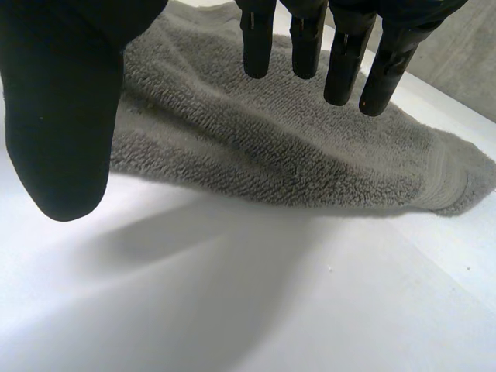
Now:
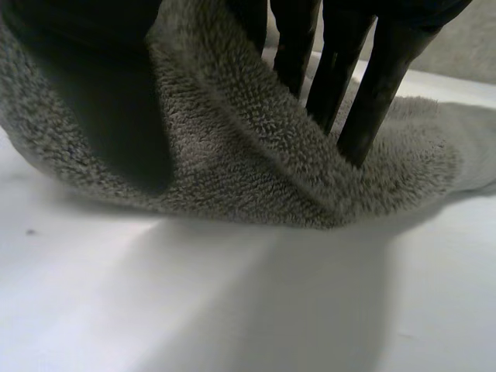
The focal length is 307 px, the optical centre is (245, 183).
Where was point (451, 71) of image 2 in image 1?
[474, 103]
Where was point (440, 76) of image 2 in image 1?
[462, 104]
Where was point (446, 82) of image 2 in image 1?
[464, 112]
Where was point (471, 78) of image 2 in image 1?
[488, 116]
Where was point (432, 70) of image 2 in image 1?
[458, 96]
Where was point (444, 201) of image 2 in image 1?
[397, 205]
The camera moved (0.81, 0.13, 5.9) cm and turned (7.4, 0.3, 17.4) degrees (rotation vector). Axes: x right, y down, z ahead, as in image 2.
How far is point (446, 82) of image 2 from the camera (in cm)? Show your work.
Match in image 1: (464, 112)
Lens distortion: small
With the camera's turn undone = (464, 112) rotated by (-7.4, -0.3, -17.4) degrees = (430, 93)
Parallax in x = 430 - 446 = -16 px
Pixels from centre = 430 - 245 = 185 px
Depth = (focal length * move right - pixels from centre * move ahead) / parallax = (307 * 0.81 - 185 * 5.9) / (-16) = (248.67 - 1091.5) / (-16) = -842.83 / (-16) = 52.7 cm
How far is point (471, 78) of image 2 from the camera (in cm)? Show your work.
Match in image 1: (488, 116)
Lens distortion: small
With the camera's turn undone = (488, 116) rotated by (-7.4, -0.3, -17.4) degrees = (453, 90)
Parallax in x = 453 - 471 = -18 px
Pixels from centre = 453 - 245 = 208 px
Depth = (focal length * move right - pixels from centre * move ahead) / parallax = (307 * 0.81 - 208 * 5.9) / (-18) = (248.67 - 1227.2) / (-18) = -978.53 / (-18) = 54.4 cm
